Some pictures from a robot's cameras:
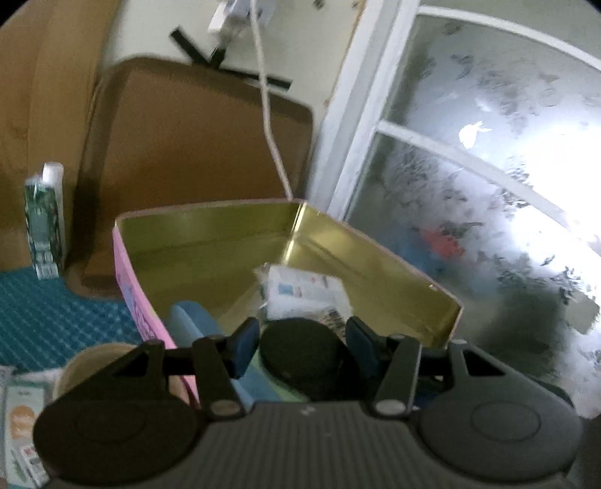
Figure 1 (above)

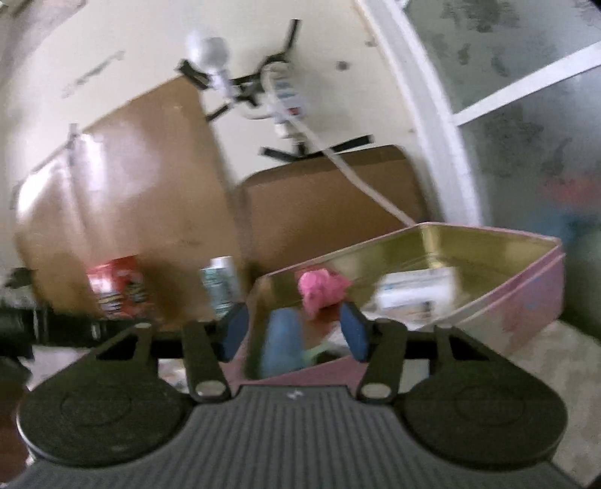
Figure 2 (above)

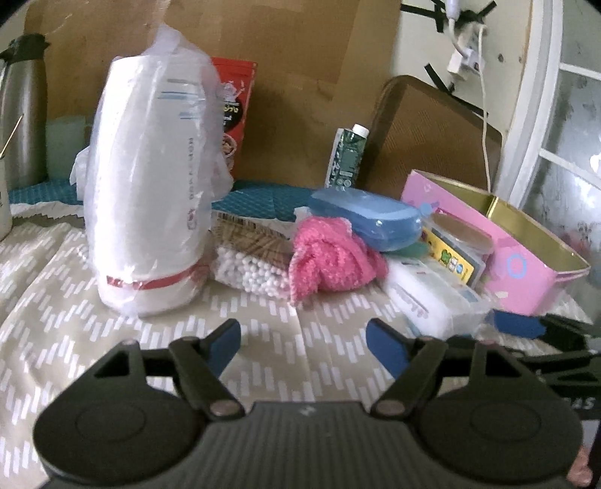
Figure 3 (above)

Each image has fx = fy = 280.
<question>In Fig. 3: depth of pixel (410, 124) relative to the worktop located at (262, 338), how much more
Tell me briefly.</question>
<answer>Approximately 303 mm.</answer>
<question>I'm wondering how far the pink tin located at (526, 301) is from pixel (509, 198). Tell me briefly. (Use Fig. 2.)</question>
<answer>Looks like 285 mm.</answer>
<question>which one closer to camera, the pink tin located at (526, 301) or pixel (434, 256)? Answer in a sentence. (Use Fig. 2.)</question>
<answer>It's the pink tin located at (526, 301).</answer>
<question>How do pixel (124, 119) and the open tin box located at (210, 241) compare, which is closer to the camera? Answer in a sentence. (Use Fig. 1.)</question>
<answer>Pixel (124, 119) is in front.</answer>
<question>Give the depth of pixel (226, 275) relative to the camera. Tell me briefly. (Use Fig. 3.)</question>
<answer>About 180 mm from the camera.</answer>
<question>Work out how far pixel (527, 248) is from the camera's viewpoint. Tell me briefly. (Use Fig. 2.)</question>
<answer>204 mm, roughly.</answer>
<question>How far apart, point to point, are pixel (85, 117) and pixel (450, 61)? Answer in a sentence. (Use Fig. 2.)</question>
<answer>It comes to 842 mm.</answer>
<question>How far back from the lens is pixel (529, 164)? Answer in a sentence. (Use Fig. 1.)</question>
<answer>Its depth is about 292 mm.</answer>
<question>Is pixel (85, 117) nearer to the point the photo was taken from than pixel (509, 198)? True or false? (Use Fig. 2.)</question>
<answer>false</answer>
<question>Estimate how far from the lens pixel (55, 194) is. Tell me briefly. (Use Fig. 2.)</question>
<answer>Somewhere near 558 mm.</answer>
